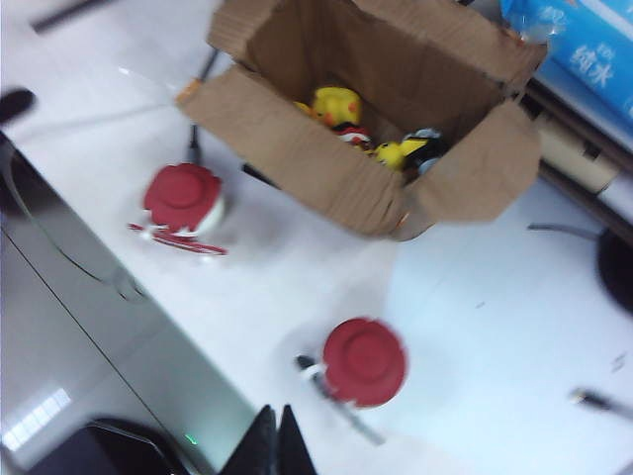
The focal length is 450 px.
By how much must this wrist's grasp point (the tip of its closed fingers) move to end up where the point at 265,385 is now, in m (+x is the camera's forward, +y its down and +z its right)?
(0.282, 0.088, -0.038)

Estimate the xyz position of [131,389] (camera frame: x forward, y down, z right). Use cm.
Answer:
(107.6, 36.5, -45.5)

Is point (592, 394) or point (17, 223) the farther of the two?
point (17, 223)

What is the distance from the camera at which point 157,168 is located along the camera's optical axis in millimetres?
465

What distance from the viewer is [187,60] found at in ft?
1.751

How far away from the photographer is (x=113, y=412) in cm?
105.4

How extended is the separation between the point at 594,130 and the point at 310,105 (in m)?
0.261

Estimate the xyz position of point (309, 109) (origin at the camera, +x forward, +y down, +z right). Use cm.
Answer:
(45.1, -12.7, -1.3)

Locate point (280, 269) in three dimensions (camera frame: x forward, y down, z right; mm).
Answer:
(425, 32, -40)

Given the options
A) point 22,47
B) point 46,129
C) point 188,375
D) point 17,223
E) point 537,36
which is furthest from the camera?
point 17,223

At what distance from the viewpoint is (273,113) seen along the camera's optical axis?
0.350 meters

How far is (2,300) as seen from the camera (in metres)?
1.166

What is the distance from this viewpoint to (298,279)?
1.382 ft

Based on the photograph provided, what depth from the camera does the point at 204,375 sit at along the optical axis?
42.98 inches

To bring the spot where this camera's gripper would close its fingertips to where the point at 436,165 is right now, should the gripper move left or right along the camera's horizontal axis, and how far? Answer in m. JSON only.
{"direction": "right", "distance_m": 0.090}

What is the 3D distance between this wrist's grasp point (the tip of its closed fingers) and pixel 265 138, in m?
0.275

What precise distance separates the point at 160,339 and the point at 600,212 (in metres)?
1.005

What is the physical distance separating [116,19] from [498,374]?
58.4cm

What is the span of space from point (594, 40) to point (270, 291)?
0.343m

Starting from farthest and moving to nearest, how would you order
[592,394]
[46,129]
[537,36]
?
[46,129] → [592,394] → [537,36]

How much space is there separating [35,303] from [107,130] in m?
0.900

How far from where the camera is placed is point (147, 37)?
0.545 meters

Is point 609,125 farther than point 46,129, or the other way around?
point 46,129

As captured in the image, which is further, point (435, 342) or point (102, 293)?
point (102, 293)

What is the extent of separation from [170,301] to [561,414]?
0.351m

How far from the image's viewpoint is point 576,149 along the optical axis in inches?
16.40

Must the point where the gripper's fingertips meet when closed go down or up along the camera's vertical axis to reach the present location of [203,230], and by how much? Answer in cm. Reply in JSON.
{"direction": "up", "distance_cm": 4.2}
